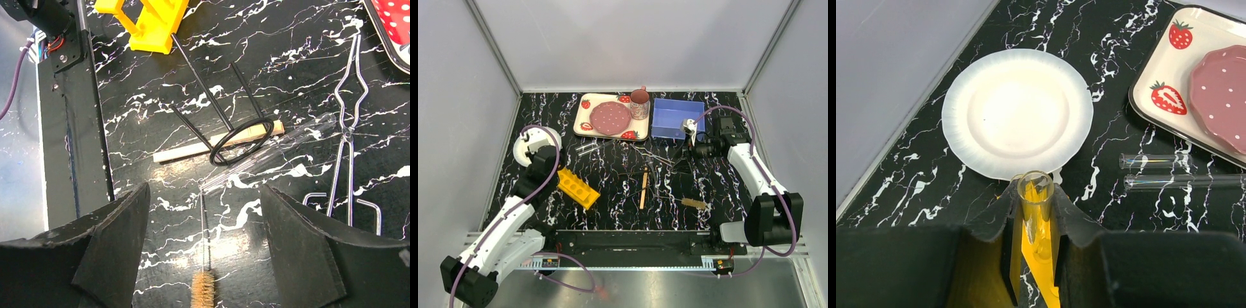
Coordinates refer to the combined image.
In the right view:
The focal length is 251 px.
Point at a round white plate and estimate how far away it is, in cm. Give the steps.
Pixel: (1015, 112)
Opposite edges: (942, 126), (1091, 99)
Apparent size = sqrt((1091 - 942)**2 + (126 - 99)**2) = 151 px
Actual size ~ 20.6 cm
Distance = focal length * actual size / apparent size = 251 * 20.6 / 151 = 34.2 cm
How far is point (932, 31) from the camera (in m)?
0.394
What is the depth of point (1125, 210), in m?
0.331
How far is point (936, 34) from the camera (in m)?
0.403
